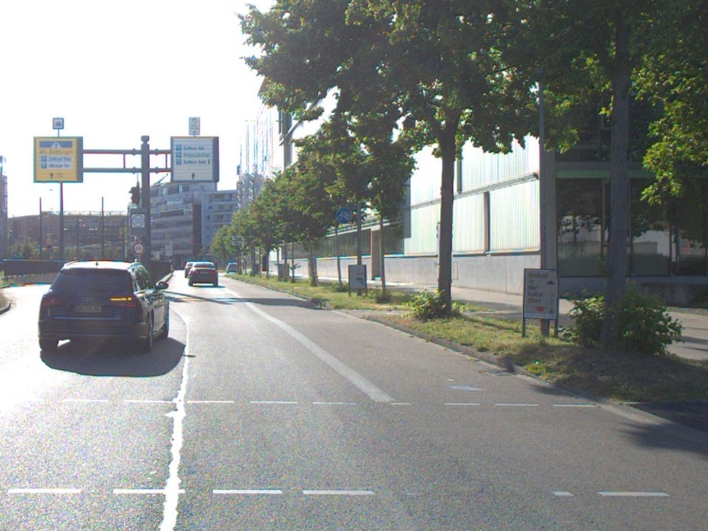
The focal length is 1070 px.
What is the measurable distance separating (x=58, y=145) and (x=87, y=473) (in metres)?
49.3

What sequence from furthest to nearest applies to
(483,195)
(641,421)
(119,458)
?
(483,195) → (641,421) → (119,458)

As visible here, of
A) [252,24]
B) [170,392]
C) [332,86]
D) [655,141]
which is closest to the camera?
[170,392]

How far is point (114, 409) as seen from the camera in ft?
36.8

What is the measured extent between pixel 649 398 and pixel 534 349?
14.3ft

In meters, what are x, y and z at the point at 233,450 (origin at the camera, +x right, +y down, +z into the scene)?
(-1.02, 1.48, 9.03)

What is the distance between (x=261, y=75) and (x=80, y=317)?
32.1 ft

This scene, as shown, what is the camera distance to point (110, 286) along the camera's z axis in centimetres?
1641

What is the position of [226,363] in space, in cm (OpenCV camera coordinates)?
(-197, 144, 1649)

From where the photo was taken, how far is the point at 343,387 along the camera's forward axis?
1364cm

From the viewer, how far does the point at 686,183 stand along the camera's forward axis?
102ft

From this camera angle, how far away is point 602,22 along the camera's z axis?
593 inches

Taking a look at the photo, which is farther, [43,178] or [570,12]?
[43,178]

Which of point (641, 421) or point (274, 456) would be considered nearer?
point (274, 456)

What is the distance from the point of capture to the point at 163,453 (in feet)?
29.0

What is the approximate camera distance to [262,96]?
26876mm

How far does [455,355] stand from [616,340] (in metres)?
3.64

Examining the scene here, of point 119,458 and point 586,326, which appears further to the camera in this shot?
point 586,326

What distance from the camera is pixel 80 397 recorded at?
474 inches

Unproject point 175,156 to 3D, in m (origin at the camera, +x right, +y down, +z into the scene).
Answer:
(-9.35, -5.46, 55.74)

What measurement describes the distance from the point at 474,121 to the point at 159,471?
52.4 feet

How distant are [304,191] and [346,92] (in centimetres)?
2200

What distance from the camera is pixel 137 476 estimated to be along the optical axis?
7814 mm
